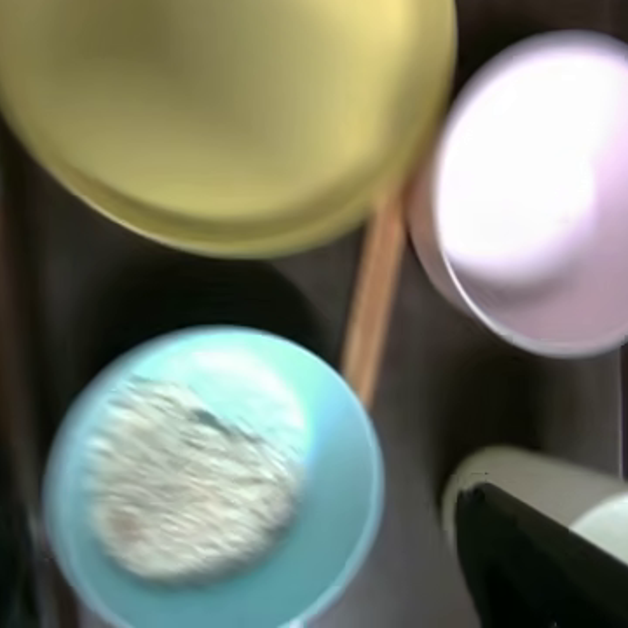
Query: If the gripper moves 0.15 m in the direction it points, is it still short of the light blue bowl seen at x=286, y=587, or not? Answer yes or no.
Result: No
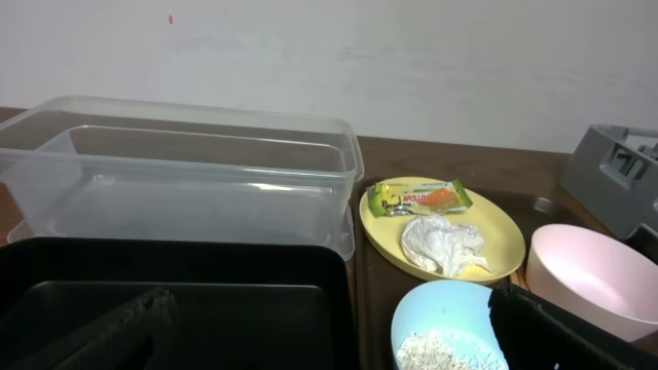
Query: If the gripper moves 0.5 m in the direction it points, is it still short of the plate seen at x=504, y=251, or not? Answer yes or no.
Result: No
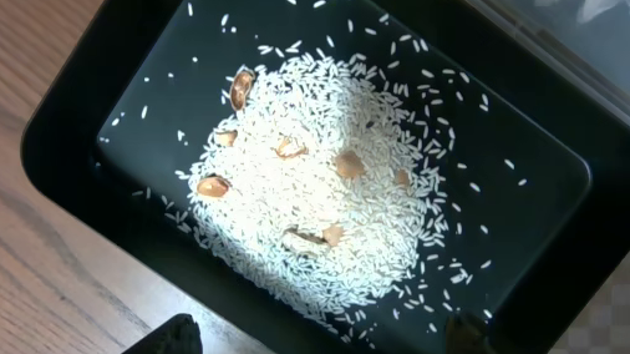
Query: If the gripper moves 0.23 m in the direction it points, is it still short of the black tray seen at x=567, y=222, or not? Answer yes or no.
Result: No
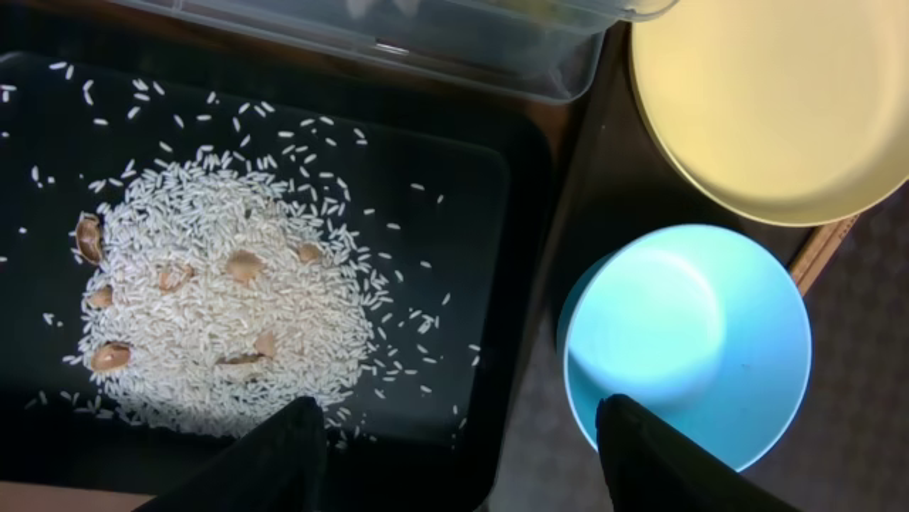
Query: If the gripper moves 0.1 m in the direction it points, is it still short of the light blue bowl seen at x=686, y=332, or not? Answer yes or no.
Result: Yes
